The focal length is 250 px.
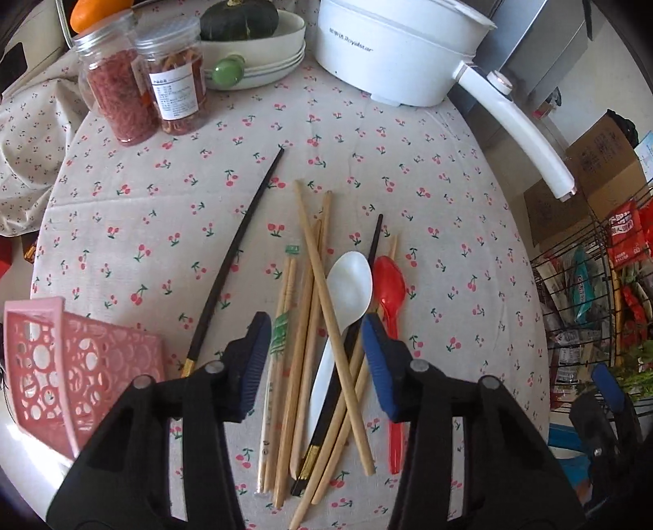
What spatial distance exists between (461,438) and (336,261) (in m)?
0.207

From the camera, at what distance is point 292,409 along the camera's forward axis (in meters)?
0.150

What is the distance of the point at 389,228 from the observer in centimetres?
21.8

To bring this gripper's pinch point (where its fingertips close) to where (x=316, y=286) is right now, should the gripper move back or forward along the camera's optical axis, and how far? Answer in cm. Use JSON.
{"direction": "forward", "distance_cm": 5.1}

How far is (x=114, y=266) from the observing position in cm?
16.1

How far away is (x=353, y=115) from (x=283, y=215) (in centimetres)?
15.9

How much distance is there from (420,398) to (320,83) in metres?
0.343

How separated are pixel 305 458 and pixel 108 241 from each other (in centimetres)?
23.8

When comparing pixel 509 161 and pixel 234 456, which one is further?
pixel 509 161

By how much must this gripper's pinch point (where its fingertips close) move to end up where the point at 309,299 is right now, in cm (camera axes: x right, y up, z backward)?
(-0.4, 0.3, -5.0)

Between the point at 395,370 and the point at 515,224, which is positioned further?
the point at 515,224

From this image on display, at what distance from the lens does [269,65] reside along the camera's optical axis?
21.3 centimetres

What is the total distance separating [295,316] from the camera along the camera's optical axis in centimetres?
17.7

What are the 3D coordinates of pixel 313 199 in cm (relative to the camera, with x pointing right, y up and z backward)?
(-0.2, 4.9, -21.4)

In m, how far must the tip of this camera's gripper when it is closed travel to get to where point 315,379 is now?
0.055

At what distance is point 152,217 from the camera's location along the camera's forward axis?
18.1 centimetres

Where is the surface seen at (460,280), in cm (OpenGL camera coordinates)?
(14.0, -2.3, -21.2)

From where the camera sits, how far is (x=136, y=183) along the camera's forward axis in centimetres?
18.7

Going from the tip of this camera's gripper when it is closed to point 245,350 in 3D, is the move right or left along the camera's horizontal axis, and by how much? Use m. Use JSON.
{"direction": "left", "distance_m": 0.025}

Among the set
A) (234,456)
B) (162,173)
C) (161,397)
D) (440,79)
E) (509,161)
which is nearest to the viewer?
(161,397)

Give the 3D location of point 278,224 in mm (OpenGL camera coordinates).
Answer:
(-30, 25, -200)

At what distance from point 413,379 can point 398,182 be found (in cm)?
20.9

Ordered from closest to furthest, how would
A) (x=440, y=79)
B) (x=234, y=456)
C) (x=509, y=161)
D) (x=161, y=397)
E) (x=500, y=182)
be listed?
(x=161, y=397)
(x=234, y=456)
(x=440, y=79)
(x=500, y=182)
(x=509, y=161)

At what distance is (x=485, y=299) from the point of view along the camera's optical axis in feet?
0.690

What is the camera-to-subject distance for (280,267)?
190mm

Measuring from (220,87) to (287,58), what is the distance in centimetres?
8.4

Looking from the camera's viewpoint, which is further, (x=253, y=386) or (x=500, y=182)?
(x=500, y=182)
